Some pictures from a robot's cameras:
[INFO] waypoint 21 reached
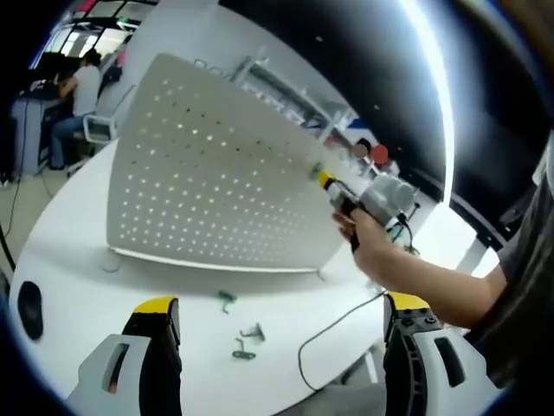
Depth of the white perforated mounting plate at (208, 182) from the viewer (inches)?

The white perforated mounting plate at (208, 182) sits about 11.6 inches away.

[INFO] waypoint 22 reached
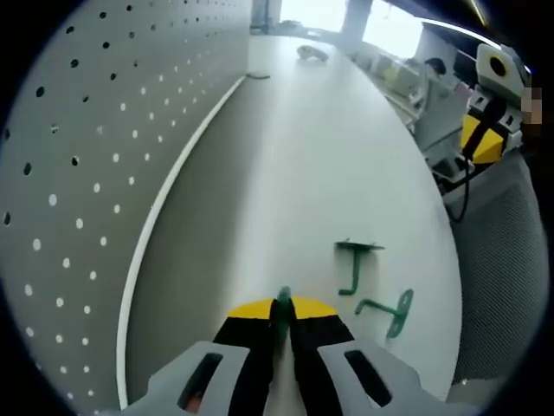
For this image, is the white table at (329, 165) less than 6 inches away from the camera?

No

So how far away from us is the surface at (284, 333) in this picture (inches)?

I'd say 4.4 inches.

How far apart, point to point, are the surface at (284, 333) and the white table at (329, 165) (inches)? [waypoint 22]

Best guess: 6.9 inches.

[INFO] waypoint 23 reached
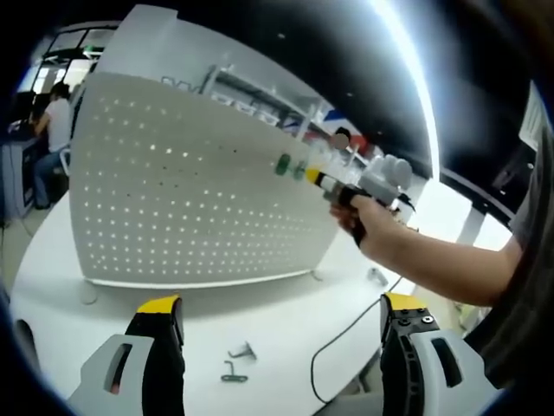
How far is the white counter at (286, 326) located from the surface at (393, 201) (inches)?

Looks like 13.7 inches.

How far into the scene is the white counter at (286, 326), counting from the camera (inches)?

14.6 inches from the camera.

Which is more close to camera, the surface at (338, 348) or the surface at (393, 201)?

The nearer one is the surface at (393, 201).

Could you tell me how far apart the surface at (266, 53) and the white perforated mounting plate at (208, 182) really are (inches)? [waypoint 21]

It comes to 112.6 inches.

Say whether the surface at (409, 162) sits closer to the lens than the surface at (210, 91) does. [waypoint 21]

No

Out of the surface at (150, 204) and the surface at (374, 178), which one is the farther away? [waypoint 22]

The surface at (374, 178) is farther.

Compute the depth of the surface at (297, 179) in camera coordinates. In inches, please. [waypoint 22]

Its depth is about 7.3 inches.

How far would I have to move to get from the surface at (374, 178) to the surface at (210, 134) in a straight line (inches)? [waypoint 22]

roughly 8.4 inches

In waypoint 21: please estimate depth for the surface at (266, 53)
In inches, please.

Close to 78.1 inches.

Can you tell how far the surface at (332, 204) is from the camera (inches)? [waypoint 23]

Around 12.5 inches.

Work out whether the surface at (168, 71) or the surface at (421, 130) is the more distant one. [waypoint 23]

The surface at (421, 130) sits farther back.

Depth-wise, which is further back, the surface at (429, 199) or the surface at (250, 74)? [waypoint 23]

Looks like the surface at (429, 199).

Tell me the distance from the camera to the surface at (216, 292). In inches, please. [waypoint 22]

Approximately 4.9 inches.

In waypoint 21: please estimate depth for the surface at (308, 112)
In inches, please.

That's 110.8 inches.

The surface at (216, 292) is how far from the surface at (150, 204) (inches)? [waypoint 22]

I'd say 3.9 inches.

